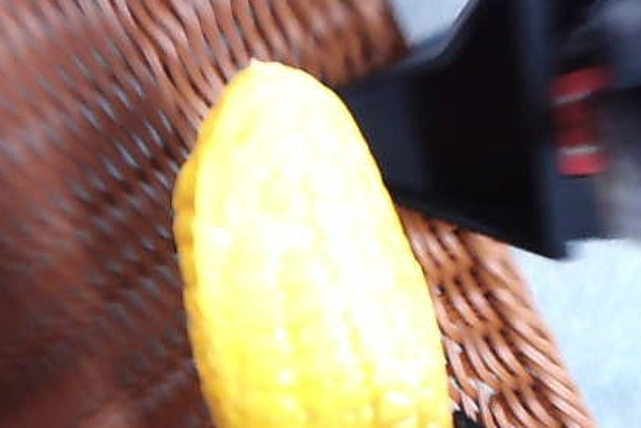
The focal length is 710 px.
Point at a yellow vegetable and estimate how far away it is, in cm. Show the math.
Position in the image: (315, 333)
Edge pixels: (208, 403), (440, 345)
Apparent span = √((440 − 208)² + (403 − 345)²) = 239 px
Physical span ≈ 3.6 cm
Depth = focal length × physical span ÷ apparent span = 710 × 3.6 ÷ 239 = 10.7 cm
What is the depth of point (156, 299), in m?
0.235
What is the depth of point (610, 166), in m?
0.169
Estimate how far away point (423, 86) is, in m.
0.180
